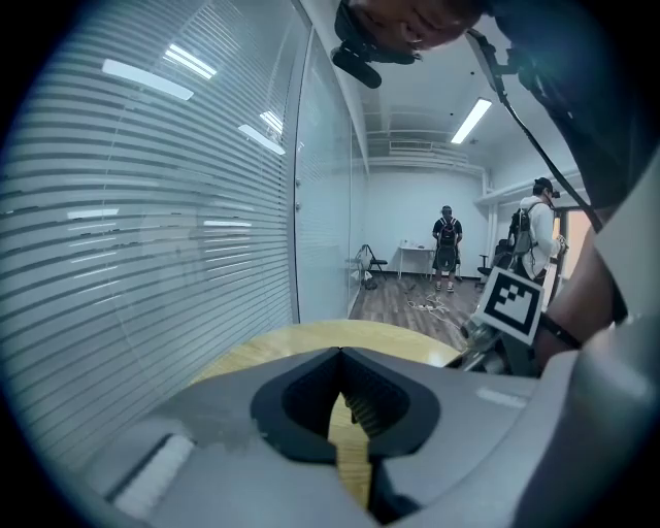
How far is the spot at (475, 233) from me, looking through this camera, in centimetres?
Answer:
293.2 centimetres.
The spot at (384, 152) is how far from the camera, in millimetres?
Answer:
2995 millimetres.
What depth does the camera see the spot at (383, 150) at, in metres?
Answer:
2.974 metres.
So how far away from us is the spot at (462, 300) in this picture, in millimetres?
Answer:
2142 millimetres.
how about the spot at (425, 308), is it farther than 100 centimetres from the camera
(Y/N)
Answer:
Y.
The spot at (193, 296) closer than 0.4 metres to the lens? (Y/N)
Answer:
Y.
